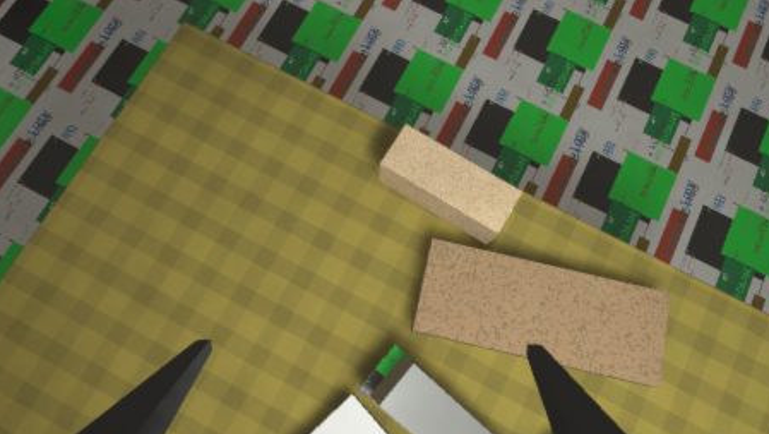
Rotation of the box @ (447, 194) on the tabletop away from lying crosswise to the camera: 32°
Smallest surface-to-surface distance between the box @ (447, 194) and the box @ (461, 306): 1.2 cm
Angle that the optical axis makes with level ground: 76°
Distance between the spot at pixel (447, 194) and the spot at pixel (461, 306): 10.1 cm
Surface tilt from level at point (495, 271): 0°
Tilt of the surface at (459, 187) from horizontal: 0°
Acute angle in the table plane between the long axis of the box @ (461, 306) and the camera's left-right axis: 13°
